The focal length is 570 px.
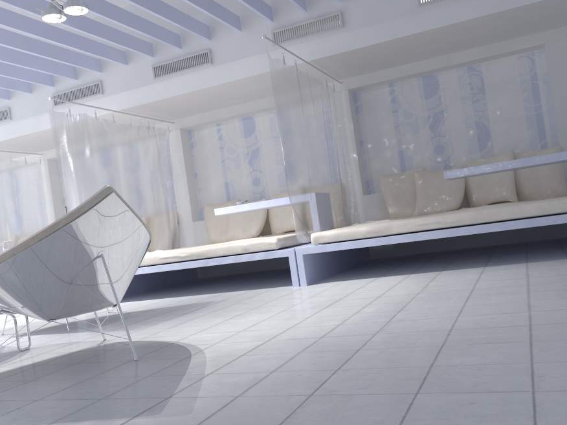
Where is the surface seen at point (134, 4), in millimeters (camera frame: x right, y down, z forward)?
(-1215, -1705, 4725)

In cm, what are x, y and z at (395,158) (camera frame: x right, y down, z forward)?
(124, -60, 636)

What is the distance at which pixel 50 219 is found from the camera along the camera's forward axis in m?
8.06

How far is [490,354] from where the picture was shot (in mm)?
1739

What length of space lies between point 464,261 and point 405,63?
8.00 feet

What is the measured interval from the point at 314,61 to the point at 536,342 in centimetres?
416

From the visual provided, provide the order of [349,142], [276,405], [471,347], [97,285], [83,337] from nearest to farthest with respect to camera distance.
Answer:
1. [276,405]
2. [471,347]
3. [97,285]
4. [83,337]
5. [349,142]

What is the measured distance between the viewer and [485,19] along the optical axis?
494 centimetres

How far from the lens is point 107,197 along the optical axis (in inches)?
96.2

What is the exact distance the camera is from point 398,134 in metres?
6.34

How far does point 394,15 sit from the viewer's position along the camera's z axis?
512 centimetres

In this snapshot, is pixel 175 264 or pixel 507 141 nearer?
pixel 175 264

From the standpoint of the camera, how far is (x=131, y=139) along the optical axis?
6.40 metres

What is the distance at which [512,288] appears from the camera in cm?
293

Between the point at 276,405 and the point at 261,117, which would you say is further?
the point at 261,117

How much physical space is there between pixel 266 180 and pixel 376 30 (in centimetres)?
242

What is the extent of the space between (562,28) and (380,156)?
2151mm

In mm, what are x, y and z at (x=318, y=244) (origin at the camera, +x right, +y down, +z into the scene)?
(273, 255, 4516)

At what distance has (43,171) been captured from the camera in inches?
318

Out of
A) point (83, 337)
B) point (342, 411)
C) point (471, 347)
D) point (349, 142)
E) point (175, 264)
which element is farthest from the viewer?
point (349, 142)

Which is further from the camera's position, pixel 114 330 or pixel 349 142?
pixel 349 142

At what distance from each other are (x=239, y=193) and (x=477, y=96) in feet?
9.75

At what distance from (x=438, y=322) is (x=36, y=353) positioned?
80.9 inches
